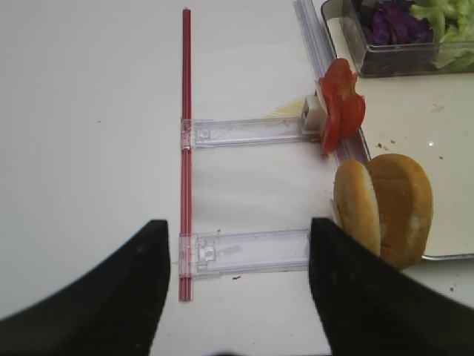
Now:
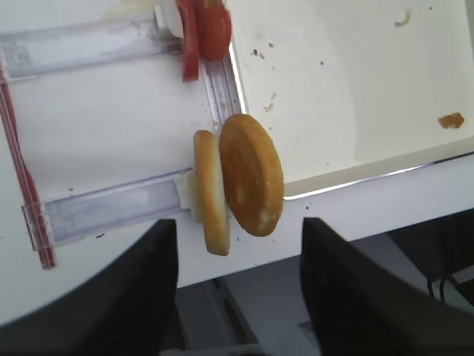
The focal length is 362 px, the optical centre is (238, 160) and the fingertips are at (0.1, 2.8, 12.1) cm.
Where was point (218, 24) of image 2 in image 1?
[354, 106]
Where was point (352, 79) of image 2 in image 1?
out of view
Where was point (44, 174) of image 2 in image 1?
[202, 215]
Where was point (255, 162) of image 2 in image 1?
[399, 175]
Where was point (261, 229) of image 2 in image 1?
[411, 243]
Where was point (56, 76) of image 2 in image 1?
[226, 149]
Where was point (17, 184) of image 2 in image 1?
[179, 217]
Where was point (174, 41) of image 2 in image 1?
[314, 131]
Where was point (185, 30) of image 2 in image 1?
[330, 108]
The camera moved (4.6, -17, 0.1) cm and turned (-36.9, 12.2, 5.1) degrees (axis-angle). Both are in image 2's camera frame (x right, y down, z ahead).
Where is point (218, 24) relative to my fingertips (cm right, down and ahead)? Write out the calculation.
Match in image 1: (354, 106)
Lens distortion: small
With the camera's turn undone = (354, 106) rotated by (36.9, -12.2, -5.1) degrees = (280, -207)
Disparity in y = -207 - 24 = -231 px
Pixels from centre = -207 - 160 = -367 px
Depth = (focal length · move down - pixels from centre · move ahead) / disparity = (362 · (-17) - (-367) · 0.1) / (-231) = (-6154 - (-36.7)) / (-231) = -6117.3 / (-231) = 26.5 cm
Right of the camera = (x - centre x) · depth / focal length = (218 - 238) · 26.5 / 362 = -1.5 cm
Down from the camera = (y - centre y) · depth / focal length = (24 - 160) · 26.5 / 362 = -10.0 cm
Offset = (right, down, depth) - fingertips = (-1.5, -10.0, 26.5) - (0.1, 2.8, 12.1) = (-1.6, -12.8, 14.4) cm
Between the fingers? no
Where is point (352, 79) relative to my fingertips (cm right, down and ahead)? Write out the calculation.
Match in image 1: out of view, so can't triangulate
Depth ≈ 33.9 cm
Right of the camera = (x - centre x) · depth / focal length = (352 - 238) · 33.9 / 362 = 10.7 cm
Down from the camera = (y - centre y) · depth / focal length = (79 - 160) · 33.9 / 362 = -7.6 cm
Offset = (right, down, depth) - fingertips = (10.7, -7.6, 33.9) - (0.1, 2.8, 12.1) = (10.6, -10.4, 21.8) cm
Between the fingers? no
